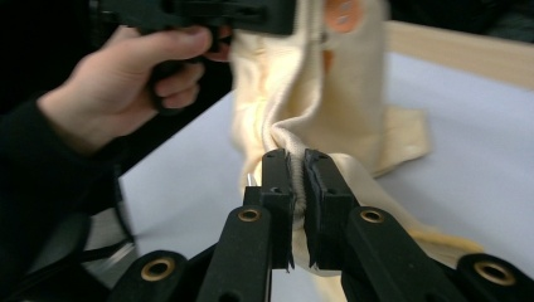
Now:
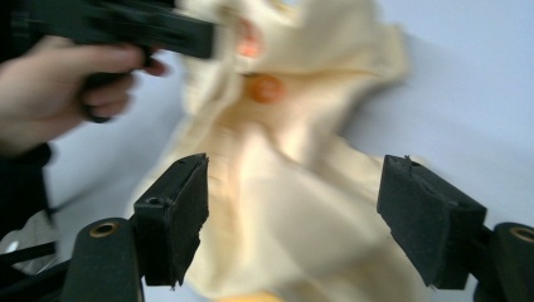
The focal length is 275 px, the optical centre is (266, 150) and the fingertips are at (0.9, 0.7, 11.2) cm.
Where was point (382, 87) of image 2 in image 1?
[409, 159]
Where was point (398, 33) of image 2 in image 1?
[422, 117]
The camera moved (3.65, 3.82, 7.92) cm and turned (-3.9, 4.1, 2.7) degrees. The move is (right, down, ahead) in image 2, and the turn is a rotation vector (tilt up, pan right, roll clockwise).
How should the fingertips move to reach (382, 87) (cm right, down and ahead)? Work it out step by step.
Same point in image 1: (409, 159)
Lens distortion: small
Corrected for the turn = (409, 159) rotated by (3.9, -4.1, -2.7) degrees = (385, 134)
Disparity in y = 134 − 87 = 47 px
Pixels from centre = 134 − 150 = -16 px
Depth = (focal length × move down − pixels from centre × move ahead) ÷ disparity = (275 × 3.82 − (-16) × 7.92) ÷ 47 = (1050.5 − (-126.72)) ÷ 47 = 1177.22 ÷ 47 = 25.0 cm
Right of the camera = (x − centre x) × depth ÷ focal length = (382 − 266) × 25.0 ÷ 275 = 10.5 cm
Down from the camera = (y − centre y) × depth ÷ focal length = (87 − 150) × 25.0 ÷ 275 = -5.7 cm
Offset = (right, down, depth) − fingertips = (10.5, -5.7, 25.0) − (0.9, 0.7, 11.2) = (9.6, -6.4, 13.8) cm
Would the fingertips close on that exact spot? no
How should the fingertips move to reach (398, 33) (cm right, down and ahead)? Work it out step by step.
Same point in image 1: (422, 117)
Lens distortion: small
Corrected for the turn = (422, 117) rotated by (3.9, -4.1, -2.7) degrees = (396, 93)
Disparity in y = 93 − 33 = 60 px
Pixels from centre = 93 − 150 = -57 px
Depth = (focal length × move down − pixels from centre × move ahead) ÷ disparity = (275 × 3.82 − (-57) × 7.92) ÷ 60 = (1050.5 − (-451.44)) ÷ 60 = 1501.94 ÷ 60 = 25.0 cm
Right of the camera ≈ 12.1 cm
Down from the camera ≈ -10.8 cm
Offset = (right, down, depth) − fingertips = (12.1, -10.8, 25.0) − (0.9, 0.7, 11.2) = (11.2, -11.5, 13.8) cm
Would the fingertips close on that exact spot? no
